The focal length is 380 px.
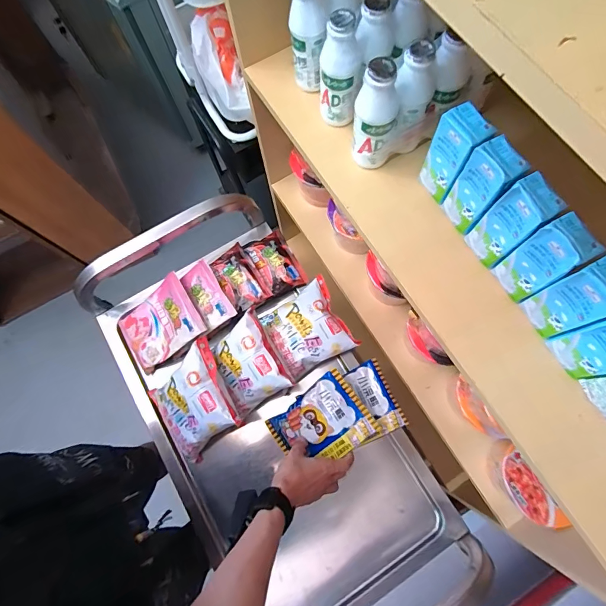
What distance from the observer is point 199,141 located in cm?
159.7

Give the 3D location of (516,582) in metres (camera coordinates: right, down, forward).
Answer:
(0.479, 0.625, 0.850)

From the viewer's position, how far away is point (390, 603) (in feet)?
2.75

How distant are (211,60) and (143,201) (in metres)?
1.35

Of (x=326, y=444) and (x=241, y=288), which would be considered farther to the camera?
(x=241, y=288)

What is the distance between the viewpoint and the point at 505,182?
372 mm

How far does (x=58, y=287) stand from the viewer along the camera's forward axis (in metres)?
1.55

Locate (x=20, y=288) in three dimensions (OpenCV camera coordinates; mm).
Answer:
(-1093, -57, 1493)

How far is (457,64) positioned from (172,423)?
666mm

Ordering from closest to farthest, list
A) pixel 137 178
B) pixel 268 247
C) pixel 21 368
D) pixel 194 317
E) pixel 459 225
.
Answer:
pixel 459 225 < pixel 194 317 < pixel 268 247 < pixel 21 368 < pixel 137 178

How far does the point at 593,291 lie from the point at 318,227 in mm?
566

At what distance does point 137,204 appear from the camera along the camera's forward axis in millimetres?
1940

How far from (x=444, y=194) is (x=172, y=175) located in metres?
1.72

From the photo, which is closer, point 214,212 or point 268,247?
point 214,212

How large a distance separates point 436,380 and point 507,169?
1.516ft

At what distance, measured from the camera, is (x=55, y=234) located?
1.18 meters

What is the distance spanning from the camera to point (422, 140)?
50.9 centimetres

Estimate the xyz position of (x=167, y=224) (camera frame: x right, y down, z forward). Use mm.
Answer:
(-240, -141, 675)

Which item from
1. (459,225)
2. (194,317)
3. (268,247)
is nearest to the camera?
(459,225)

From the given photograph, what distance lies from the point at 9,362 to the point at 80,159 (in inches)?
39.06

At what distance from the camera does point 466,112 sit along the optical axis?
0.39 m

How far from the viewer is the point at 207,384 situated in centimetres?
62.4
